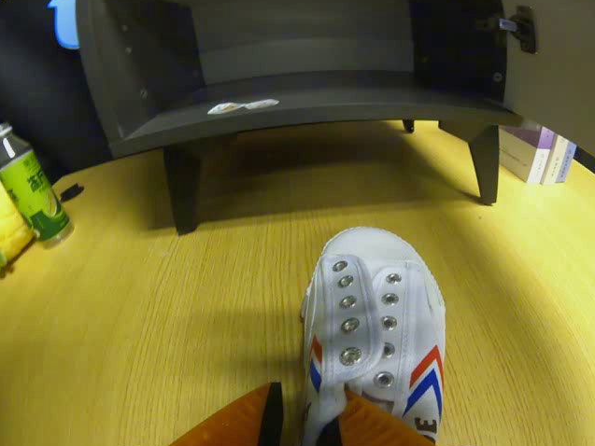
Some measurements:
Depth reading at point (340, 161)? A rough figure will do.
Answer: around 38 cm
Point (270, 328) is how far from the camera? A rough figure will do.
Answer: around 20 cm
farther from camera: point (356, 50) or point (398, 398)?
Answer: point (356, 50)
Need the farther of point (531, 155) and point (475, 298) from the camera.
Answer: point (531, 155)
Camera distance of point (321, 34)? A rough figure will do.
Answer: around 39 cm
